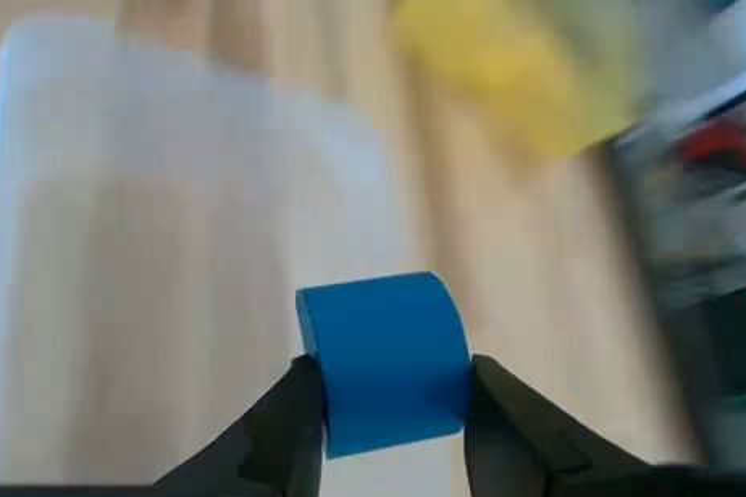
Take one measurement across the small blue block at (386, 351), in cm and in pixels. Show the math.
Physical size ≈ 3.7 cm
Opposite edges: (371, 280), (406, 442)
Size in the image = √((406 − 371)² + (442 − 280)²) = 166 px
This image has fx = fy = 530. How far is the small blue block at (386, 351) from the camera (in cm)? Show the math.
Depth = focal length × physical size / size in the image = 530 × 3.7 / 166 = 11.8 cm
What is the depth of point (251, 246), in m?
0.24
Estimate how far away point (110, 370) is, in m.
0.18
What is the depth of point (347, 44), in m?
0.35
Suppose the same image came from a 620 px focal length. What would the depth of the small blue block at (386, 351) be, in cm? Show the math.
Depth = focal length × physical size / size in the image = 620 × 3.7 / 166 = 13.8 cm
